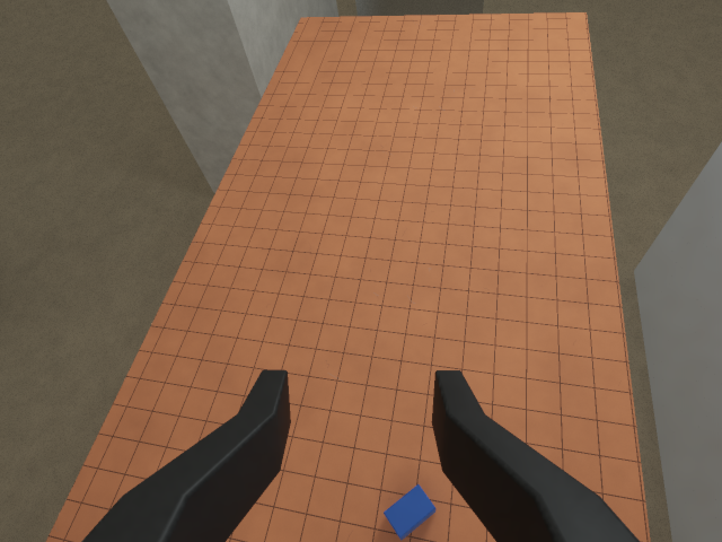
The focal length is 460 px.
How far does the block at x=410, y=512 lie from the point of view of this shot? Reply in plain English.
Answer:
362 mm or so.
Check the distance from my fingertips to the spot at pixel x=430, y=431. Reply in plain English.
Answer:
329 mm away.
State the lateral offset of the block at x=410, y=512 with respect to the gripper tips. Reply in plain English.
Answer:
Approximately 38 mm to the right.
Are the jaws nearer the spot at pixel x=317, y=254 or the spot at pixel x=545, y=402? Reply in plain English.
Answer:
closer: the spot at pixel x=545, y=402
